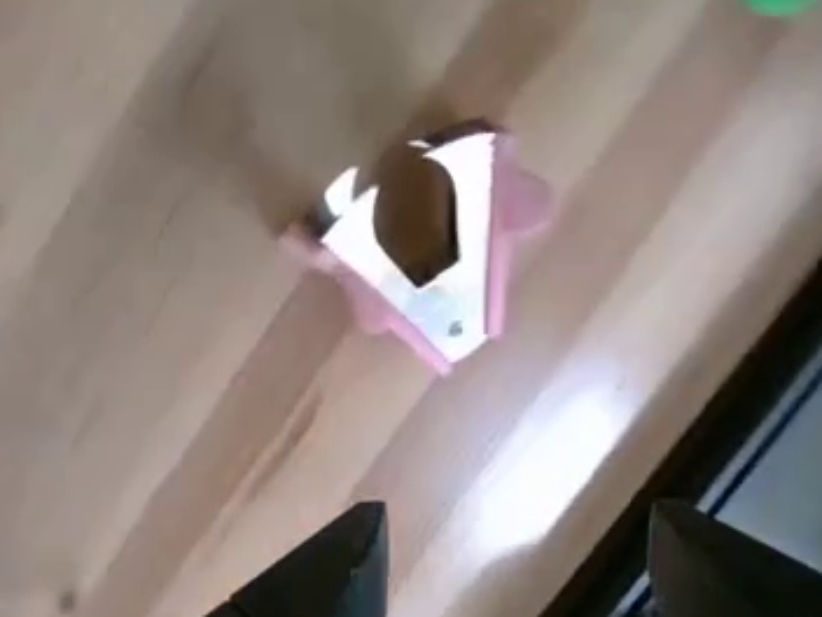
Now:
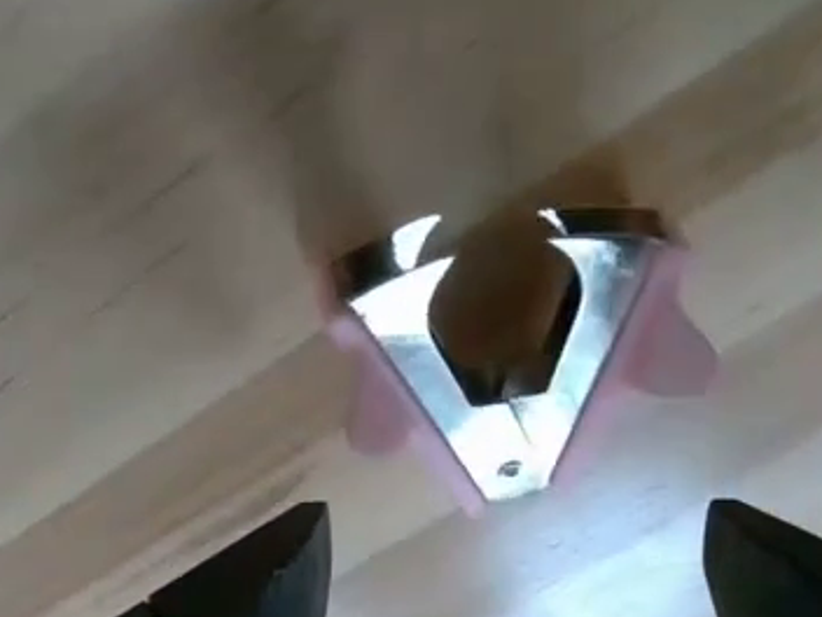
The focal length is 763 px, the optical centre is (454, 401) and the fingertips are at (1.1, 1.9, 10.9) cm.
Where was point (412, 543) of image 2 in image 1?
[411, 421]
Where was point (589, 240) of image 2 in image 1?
[449, 144]
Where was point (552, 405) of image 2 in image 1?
[466, 268]
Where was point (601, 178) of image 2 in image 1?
[440, 111]
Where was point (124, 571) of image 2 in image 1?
[219, 523]
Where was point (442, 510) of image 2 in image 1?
[426, 381]
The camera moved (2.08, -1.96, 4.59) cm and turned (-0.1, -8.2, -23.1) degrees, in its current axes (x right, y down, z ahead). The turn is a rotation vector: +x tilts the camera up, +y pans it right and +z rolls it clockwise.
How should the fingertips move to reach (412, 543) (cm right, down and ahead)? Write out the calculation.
Match in image 1: (411, 421)
Lens distortion: small
Without the rotation = (411, 421) rotated by (0.1, 8.2, 23.1) degrees = (513, 423)
Shift in y = 423 - 543 = -120 px
Pixels from centre = 423 - 401 = 22 px
Depth = (focal length * move down - pixels from centre * move ahead) / shift = (763 * (-1.96) - 22 * 4.59) / (-120) = (-1495.48 - 100.98) / (-120) = -1596.46 / (-120) = 13.3 cm
Right of the camera = (x - centre x) * depth / focal length = (412 - 454) * 13.3 / 763 = -0.7 cm
Down from the camera = (y - centre y) * depth / focal length = (543 - 401) * 13.3 / 763 = 2.5 cm
From the fingertips = (right, down, depth) - fingertips = (-0.7, 2.5, 13.3) - (1.1, 1.9, 10.9) = (-1.8, 0.6, 2.4) cm
Between the fingers? no
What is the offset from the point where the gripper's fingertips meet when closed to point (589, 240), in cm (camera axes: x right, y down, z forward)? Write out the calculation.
Match in image 1: (449, 144)
Lens distortion: small
Without the rotation = (449, 144) rotated by (0.1, 8.2, 23.1) degrees = (660, 179)
Shift in x = 660 - 589 = 71 px
Pixels from centre = 660 - 454 = 206 px
Depth = (focal length * move right - pixels from centre * move ahead) / shift = (763 * 2.08 - 206 * 4.59) / 71 = (1587.04 - 945.54) / 71 = 641.5 / 71 = 9.0 cm
Right of the camera = (x - centre x) * depth / focal length = (589 - 454) * 9.0 / 763 = 1.6 cm
Down from the camera = (y - centre y) * depth / focal length = (240 - 401) * 9.0 / 763 = -1.9 cm
From the fingertips = (right, down, depth) - fingertips = (1.6, -1.9, 9.0) - (1.1, 1.9, 10.9) = (0.5, -3.8, -1.9) cm
Between the fingers? no
